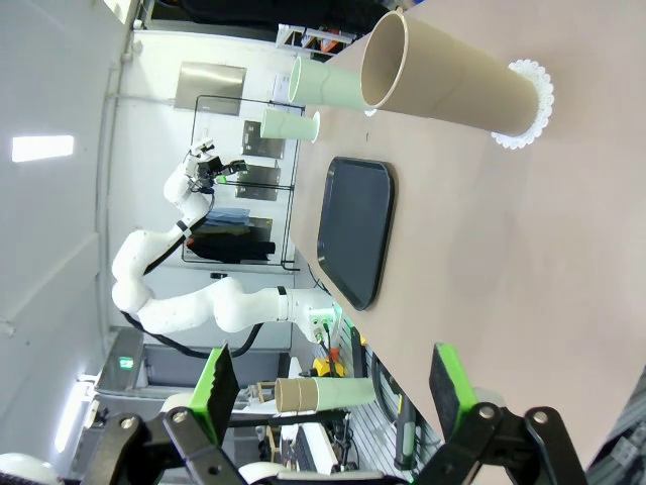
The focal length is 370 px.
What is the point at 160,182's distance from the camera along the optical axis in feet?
14.001

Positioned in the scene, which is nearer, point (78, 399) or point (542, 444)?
point (542, 444)

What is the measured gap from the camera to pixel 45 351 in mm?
2438

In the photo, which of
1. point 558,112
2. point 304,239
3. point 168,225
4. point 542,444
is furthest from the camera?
point 168,225

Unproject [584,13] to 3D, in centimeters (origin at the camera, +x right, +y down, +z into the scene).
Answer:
(23.5, -21.7, 21.8)

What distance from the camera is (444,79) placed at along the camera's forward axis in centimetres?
24.8

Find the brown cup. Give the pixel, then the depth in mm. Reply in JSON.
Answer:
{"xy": [454, 76], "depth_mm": 247}

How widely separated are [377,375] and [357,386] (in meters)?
0.057

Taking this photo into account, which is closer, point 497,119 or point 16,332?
point 497,119

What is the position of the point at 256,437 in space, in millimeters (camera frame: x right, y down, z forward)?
(-672, 1815, 3305)

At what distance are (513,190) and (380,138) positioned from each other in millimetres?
345

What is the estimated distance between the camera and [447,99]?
10.39 inches

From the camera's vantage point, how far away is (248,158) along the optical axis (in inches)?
175.40

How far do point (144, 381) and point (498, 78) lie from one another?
5.507m

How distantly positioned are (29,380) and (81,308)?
57.58 inches

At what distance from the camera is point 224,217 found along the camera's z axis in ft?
14.436

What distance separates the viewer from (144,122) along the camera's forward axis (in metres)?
4.036

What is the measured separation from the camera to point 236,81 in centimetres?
426.9
